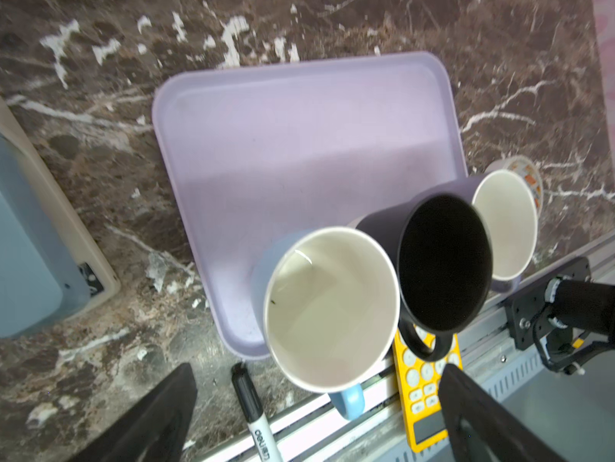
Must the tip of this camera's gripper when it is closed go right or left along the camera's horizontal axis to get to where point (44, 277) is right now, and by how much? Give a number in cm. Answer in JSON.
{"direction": "left", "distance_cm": 13.3}

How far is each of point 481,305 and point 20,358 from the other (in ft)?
1.044

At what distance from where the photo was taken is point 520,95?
359 millimetres

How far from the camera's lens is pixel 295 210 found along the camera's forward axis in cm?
24.0

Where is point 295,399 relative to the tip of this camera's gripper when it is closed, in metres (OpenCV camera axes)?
(-0.013, 0.097, 0.149)

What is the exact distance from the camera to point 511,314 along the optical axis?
1.099 ft

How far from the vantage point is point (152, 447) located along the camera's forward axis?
7.4cm

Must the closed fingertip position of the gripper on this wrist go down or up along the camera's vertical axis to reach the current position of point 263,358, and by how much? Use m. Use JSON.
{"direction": "down", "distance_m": 0.049}

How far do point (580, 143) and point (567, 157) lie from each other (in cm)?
4.7

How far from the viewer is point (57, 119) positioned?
0.606ft

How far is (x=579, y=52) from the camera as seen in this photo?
41.3 cm

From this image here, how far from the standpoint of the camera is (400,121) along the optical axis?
0.282 meters

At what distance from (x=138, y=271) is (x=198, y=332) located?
0.211ft

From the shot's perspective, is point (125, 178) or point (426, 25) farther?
point (426, 25)

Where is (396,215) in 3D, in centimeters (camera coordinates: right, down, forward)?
(6.1, -1.0, 17.6)

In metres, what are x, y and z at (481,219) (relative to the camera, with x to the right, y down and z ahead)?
(0.124, -0.008, 0.180)

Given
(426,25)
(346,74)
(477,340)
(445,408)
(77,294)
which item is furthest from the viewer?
(477,340)

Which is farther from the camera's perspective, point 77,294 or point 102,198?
point 102,198

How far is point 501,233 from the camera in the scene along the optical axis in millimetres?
247

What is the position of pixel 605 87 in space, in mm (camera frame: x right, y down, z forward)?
(568, -255, 476)

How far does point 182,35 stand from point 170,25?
10mm

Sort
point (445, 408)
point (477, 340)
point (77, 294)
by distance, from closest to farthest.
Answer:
point (445, 408) → point (77, 294) → point (477, 340)

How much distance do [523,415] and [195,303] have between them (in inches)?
18.00

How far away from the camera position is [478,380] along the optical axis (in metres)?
0.321

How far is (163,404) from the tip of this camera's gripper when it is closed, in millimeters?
47

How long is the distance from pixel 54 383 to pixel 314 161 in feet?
0.826

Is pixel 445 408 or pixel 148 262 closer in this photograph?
pixel 445 408
